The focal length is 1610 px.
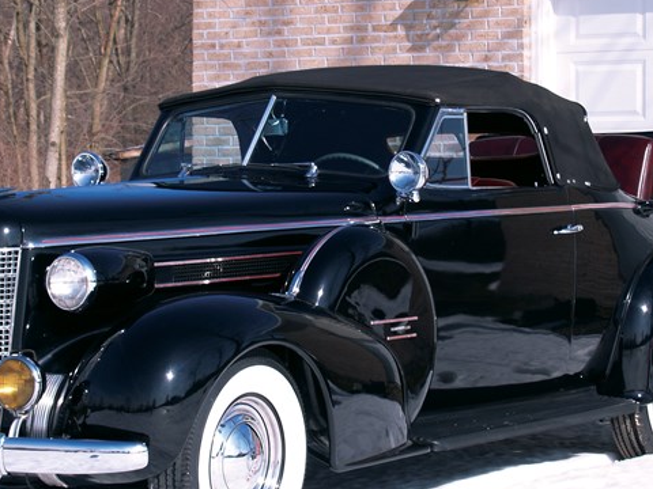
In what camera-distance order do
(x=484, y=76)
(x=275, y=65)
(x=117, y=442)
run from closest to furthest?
(x=117, y=442) < (x=484, y=76) < (x=275, y=65)

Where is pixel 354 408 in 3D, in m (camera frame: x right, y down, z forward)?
(0.10, 0.61, 5.99)

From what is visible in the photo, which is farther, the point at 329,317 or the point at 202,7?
the point at 202,7

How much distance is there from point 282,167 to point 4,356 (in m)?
1.81

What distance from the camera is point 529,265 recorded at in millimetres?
7346

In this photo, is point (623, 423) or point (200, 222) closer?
point (200, 222)

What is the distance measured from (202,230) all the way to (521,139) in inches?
98.5

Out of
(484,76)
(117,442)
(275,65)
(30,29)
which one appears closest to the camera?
(117,442)

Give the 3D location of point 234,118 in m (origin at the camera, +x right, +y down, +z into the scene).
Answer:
(-0.42, -0.58, 7.45)

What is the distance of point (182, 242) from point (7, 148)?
56.6ft

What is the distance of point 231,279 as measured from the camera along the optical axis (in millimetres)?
6271

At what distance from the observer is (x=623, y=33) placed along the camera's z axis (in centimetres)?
1188

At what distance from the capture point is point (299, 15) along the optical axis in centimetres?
1322

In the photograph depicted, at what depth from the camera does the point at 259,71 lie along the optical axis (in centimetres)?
1337

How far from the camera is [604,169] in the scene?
26.7 ft

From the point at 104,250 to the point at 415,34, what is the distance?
7.23 meters

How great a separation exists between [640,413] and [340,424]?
7.90 feet

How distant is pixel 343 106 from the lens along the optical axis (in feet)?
23.7

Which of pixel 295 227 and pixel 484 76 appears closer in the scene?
pixel 295 227

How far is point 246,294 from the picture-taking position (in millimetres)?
5924

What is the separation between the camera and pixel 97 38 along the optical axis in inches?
1340

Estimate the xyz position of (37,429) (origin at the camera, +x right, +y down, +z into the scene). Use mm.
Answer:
(-997, 640, 5546)

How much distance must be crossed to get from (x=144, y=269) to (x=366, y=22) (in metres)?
7.30
